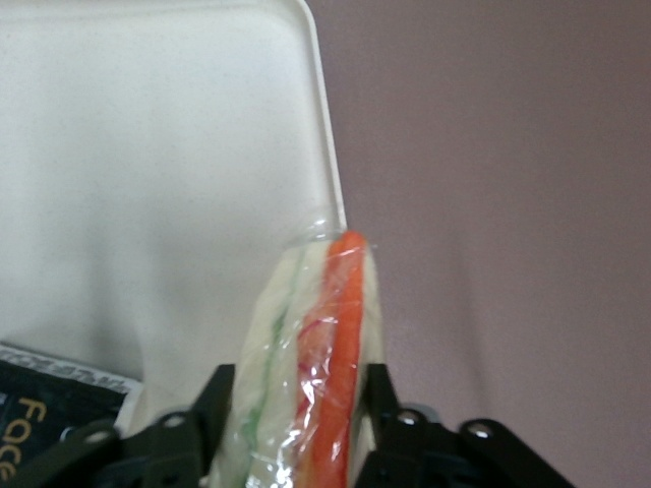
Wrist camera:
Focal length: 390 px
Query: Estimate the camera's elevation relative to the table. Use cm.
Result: around 20.5 centimetres
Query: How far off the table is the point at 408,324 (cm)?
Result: around 0.0 centimetres
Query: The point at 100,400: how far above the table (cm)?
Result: around 2.7 centimetres
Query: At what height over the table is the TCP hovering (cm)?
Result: around 4.6 centimetres
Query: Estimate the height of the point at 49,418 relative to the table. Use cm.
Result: around 3.1 centimetres
